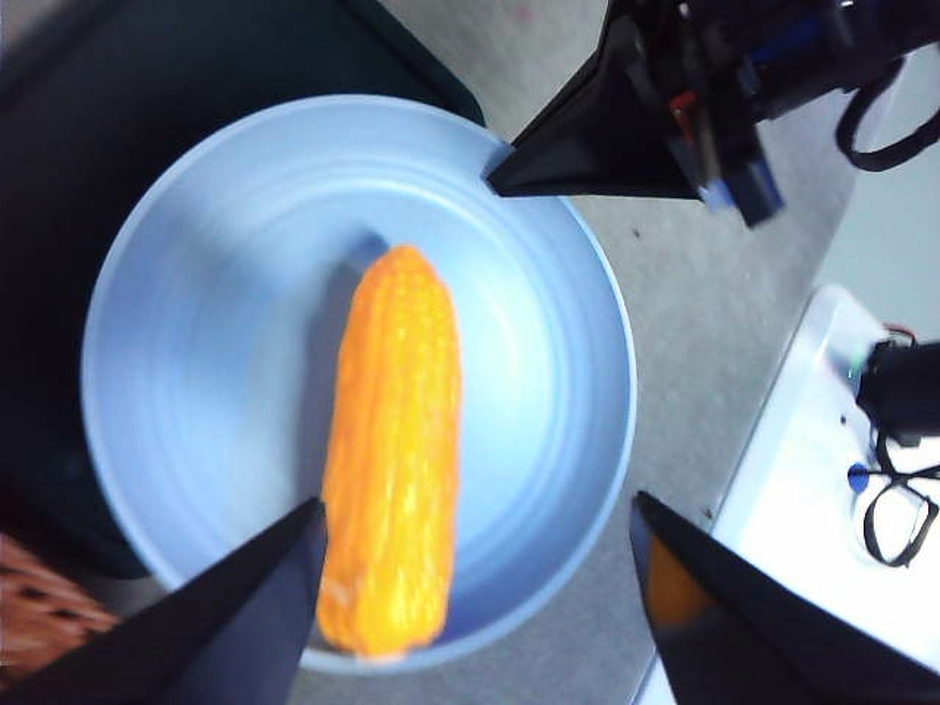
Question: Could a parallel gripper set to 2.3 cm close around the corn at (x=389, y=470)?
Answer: No

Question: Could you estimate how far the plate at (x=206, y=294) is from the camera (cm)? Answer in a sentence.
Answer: In this image, the depth of the plate at (x=206, y=294) is roughly 24.7 cm.

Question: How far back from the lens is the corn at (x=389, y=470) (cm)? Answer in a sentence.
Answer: The distance from the camera to the corn at (x=389, y=470) is 21.6 cm.

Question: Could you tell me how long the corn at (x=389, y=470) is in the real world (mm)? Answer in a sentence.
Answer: The object referred to as the corn at (x=389, y=470) is roughly 141 mm long.

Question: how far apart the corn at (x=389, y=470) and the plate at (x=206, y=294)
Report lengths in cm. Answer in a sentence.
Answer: Taking depth into account, the corn at (x=389, y=470) and the plate at (x=206, y=294) are 9.8 cm apart.

